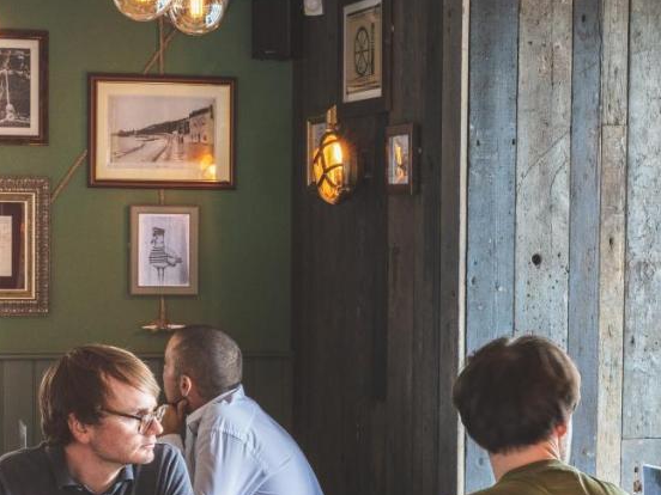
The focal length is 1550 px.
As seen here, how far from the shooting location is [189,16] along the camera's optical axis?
3.28 metres

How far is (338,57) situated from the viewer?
5.11 meters

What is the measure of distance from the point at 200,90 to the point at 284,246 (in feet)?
2.10

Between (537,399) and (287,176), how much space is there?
327 cm

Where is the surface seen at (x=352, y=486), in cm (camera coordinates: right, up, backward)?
(7, -77, -497)

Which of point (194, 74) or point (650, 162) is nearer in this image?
point (650, 162)

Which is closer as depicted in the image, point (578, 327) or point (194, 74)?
point (578, 327)

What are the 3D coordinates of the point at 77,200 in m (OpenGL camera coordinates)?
(-0.88, 0.17, -5.38)

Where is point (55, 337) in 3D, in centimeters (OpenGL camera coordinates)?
(-96, -31, -536)

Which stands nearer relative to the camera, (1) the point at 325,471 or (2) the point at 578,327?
(2) the point at 578,327

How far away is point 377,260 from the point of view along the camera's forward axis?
15.7 ft

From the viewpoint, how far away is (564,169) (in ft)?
13.5

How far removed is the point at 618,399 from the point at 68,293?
2105mm

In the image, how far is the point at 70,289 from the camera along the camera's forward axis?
5.38m

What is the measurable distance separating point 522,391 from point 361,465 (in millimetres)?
2542

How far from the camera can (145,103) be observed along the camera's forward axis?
544cm

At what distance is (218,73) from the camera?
5.53 meters

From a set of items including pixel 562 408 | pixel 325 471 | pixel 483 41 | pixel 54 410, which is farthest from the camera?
pixel 325 471

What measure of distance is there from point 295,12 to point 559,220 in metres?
1.68

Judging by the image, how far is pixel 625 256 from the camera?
4.13 m

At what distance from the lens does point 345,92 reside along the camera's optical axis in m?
5.01

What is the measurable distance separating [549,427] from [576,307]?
1.74 m

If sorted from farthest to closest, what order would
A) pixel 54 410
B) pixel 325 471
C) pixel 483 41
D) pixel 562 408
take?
pixel 325 471 > pixel 483 41 > pixel 54 410 > pixel 562 408
